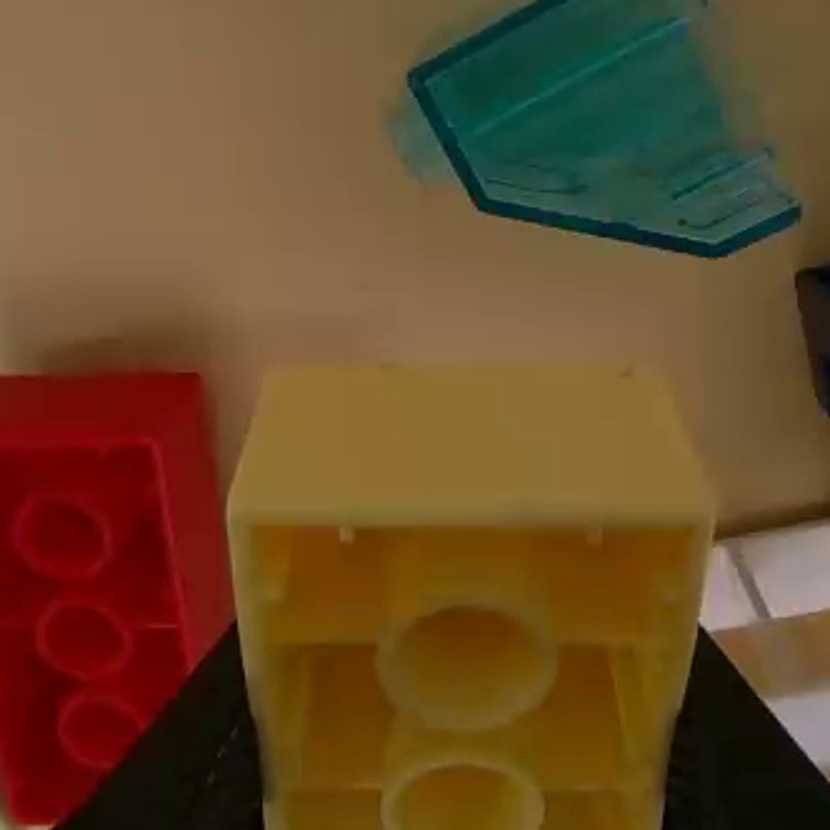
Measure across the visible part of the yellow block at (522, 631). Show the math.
Real size ≈ 3.2 cm
Edges: (238, 631), (698, 631)
Size in pixels = 698 − 238 = 460 px
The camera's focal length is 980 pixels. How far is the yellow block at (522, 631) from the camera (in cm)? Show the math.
Distance = focal length × real size / size in pixels = 980 × 3.2 / 460 = 6.8 cm
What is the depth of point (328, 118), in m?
0.130
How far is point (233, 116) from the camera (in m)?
0.131
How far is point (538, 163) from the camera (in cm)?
10.6
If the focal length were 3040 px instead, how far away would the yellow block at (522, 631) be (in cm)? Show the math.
Distance = focal length × real size / size in pixels = 3040 × 3.2 / 460 = 21.1 cm
